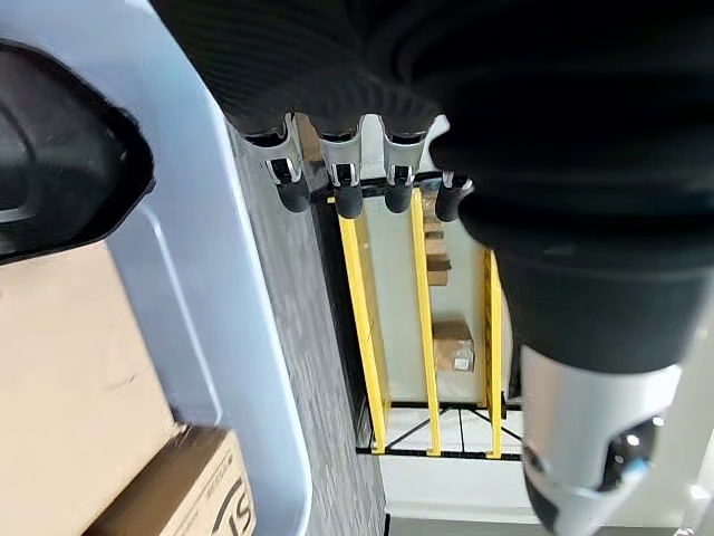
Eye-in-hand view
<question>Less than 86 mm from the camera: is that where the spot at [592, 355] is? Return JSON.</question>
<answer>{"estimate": true}</answer>
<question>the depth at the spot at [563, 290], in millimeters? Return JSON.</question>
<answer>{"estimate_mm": 56}</answer>
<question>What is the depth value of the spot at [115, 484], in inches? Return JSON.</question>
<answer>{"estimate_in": 9.1}</answer>
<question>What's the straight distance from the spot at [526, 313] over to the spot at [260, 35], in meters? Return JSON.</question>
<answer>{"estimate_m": 0.070}</answer>
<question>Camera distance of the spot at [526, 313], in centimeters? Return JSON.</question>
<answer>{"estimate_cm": 6.4}</answer>
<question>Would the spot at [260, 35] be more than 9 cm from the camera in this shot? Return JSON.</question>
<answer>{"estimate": false}</answer>
